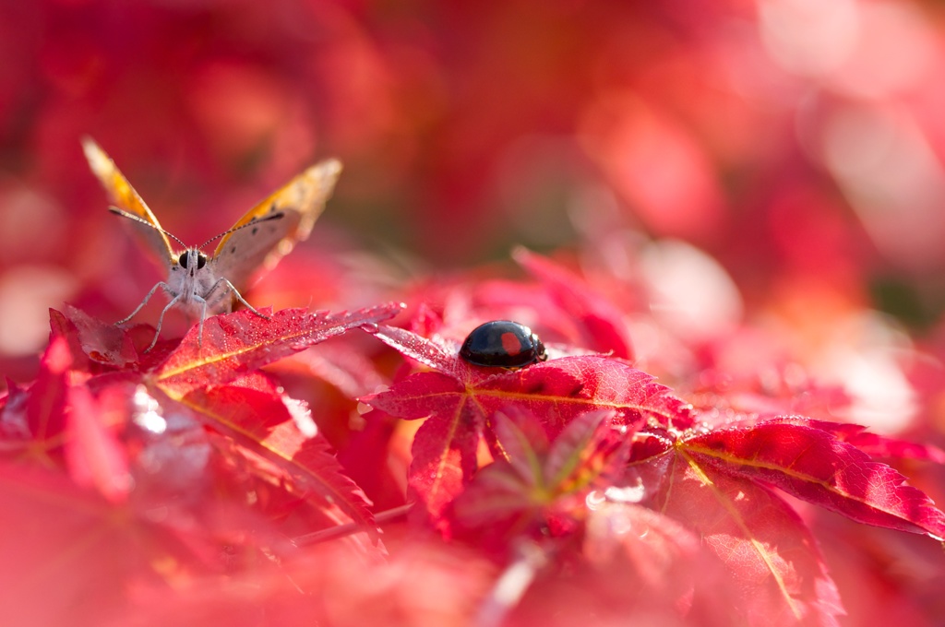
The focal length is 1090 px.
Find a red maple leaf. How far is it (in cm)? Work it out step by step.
Position in the image: (496, 391)
Edge pixels: (362, 399), (665, 388)
Size in the image = sqrt((665 - 362)**2 + (399 - 388)**2) = 303 px
Actual size ~ 1.5 cm
Depth = focal length * actual size / size in the image = 1090 * 1.5 / 303 = 5.4 cm
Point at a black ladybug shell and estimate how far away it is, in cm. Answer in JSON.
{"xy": [503, 346], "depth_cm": 5.6}
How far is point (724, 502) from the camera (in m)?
0.055
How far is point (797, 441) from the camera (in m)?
0.055
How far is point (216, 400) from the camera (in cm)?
5.3
